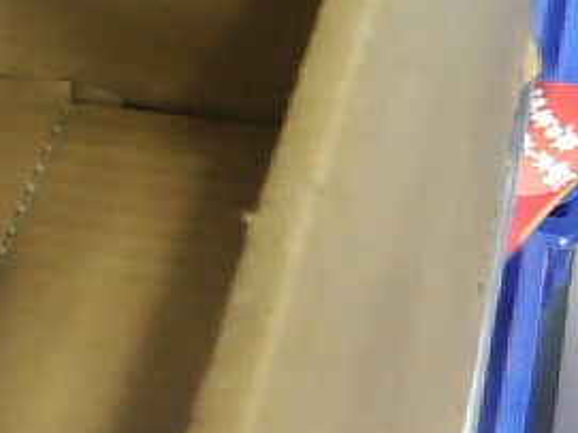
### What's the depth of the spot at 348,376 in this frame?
10.0 cm.

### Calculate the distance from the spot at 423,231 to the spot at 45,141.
23.4 cm.

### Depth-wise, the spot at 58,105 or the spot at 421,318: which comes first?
The spot at 421,318.

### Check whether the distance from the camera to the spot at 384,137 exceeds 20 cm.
No.

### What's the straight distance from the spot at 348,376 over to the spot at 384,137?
2.3 cm.

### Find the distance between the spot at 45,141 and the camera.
34.9 cm.

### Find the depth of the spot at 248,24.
32.7 cm.

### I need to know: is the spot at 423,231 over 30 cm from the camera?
No.

